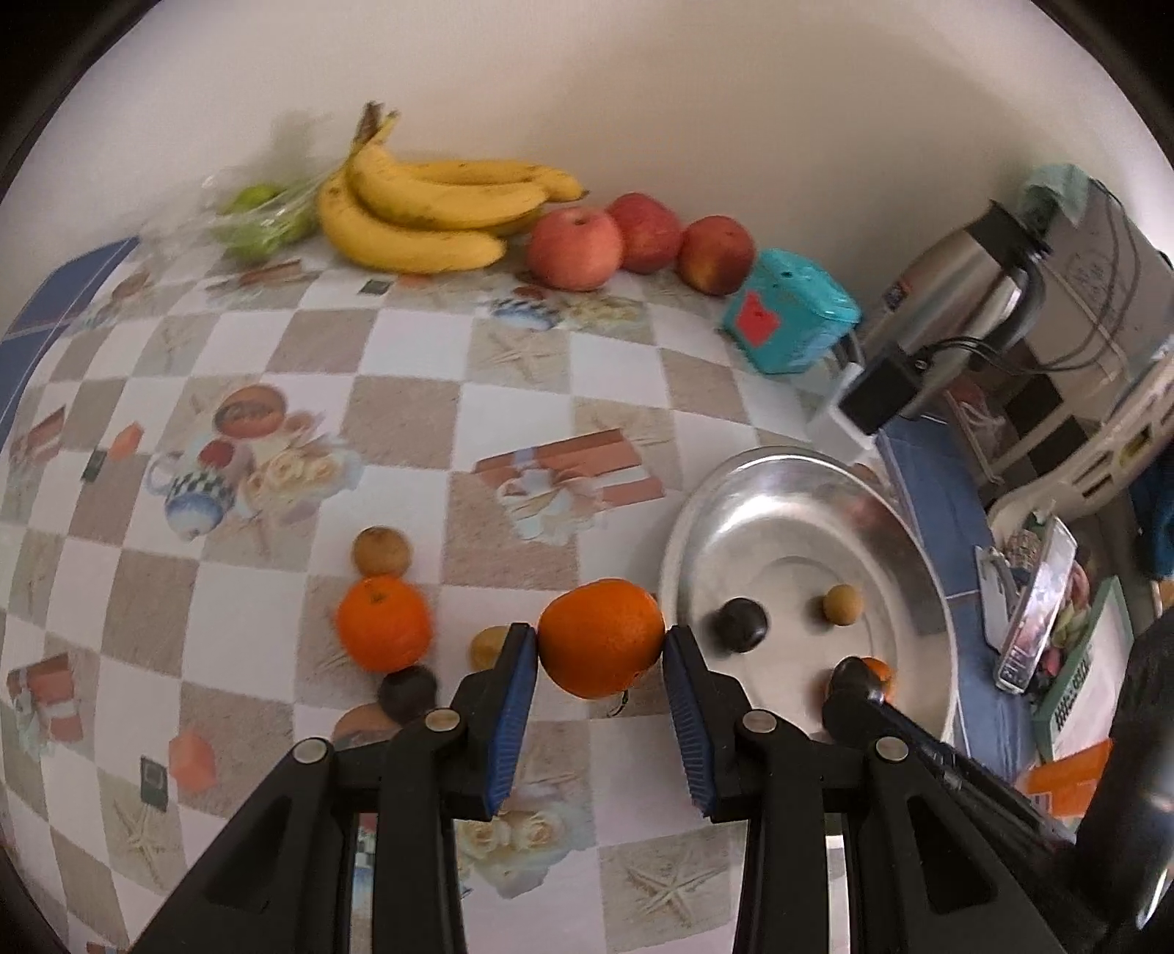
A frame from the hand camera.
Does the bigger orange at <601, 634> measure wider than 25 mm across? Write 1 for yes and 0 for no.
1

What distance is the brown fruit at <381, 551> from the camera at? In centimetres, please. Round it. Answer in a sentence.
Along the camera's viewing axis, the brown fruit at <381, 551> is 18 cm out.

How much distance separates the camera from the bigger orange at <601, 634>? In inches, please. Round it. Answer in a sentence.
The bigger orange at <601, 634> has a depth from the camera of 4 in.

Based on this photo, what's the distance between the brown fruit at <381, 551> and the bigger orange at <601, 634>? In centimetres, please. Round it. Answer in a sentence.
From the brown fruit at <381, 551> to the bigger orange at <601, 634> it is 11 cm.

